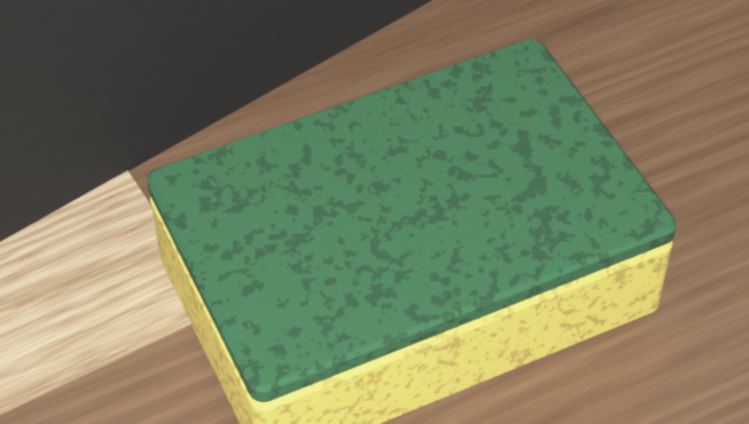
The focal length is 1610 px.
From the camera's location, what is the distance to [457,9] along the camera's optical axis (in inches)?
17.95

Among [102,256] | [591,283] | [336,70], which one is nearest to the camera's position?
[591,283]

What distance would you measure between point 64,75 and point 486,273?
11.1 cm

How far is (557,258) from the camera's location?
35.7cm

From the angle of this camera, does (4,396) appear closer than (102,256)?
Yes

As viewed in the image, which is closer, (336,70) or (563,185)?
(563,185)

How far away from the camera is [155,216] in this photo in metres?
0.380

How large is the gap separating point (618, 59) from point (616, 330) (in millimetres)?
91

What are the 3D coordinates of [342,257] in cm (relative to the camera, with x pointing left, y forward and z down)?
(0.7, 35.8, 1.0)

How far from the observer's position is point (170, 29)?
394 millimetres

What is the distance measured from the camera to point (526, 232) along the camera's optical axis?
362 millimetres

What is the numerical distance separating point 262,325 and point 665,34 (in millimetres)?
164

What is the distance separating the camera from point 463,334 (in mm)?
355

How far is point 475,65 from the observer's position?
1.294 ft

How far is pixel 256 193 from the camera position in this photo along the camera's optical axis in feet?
1.212

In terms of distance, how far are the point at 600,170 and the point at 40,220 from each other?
0.142m

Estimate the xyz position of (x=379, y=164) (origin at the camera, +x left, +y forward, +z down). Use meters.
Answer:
(-0.001, 0.375, -0.011)
